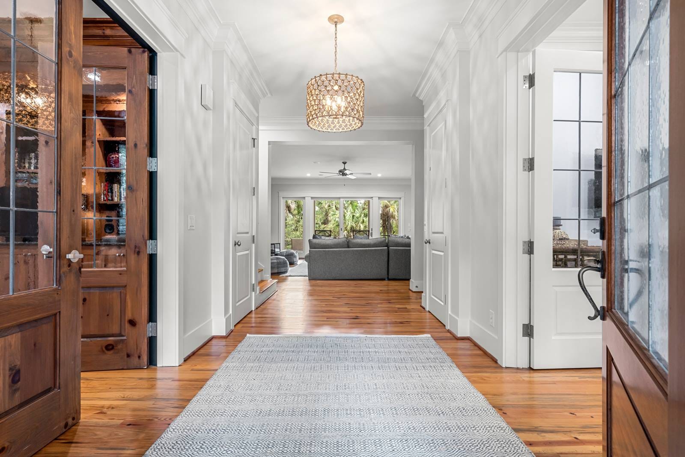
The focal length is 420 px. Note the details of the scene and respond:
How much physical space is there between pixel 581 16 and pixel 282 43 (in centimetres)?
243

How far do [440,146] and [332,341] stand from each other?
2255 millimetres

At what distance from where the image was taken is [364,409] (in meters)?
2.10

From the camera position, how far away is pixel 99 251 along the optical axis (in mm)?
2709

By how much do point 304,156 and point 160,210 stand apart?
740 centimetres

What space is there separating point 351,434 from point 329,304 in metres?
3.38

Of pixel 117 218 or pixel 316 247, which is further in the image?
pixel 316 247

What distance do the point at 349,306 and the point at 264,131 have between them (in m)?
3.25

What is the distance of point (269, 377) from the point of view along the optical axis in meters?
2.58

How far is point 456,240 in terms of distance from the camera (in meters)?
3.67

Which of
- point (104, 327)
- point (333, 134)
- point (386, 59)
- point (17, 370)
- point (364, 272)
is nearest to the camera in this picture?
point (17, 370)

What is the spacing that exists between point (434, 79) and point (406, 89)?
765mm

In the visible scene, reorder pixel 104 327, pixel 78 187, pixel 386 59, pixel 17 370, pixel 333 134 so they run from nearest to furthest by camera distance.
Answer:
pixel 17 370 → pixel 78 187 → pixel 104 327 → pixel 386 59 → pixel 333 134

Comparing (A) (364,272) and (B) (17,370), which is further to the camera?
(A) (364,272)

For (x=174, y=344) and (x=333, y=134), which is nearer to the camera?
(x=174, y=344)

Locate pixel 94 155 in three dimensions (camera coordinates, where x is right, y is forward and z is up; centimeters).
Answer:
(-163, 273, 48)

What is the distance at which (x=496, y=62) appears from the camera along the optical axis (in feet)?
9.78

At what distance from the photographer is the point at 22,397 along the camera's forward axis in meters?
1.64

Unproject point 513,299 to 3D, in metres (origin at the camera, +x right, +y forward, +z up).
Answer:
(1.15, 2.79, -0.47)

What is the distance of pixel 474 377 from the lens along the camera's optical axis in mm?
2609

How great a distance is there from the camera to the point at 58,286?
1829 mm

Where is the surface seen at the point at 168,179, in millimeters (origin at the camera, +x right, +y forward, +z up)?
(-1159, 2768, 328)

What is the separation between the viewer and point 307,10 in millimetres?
3262
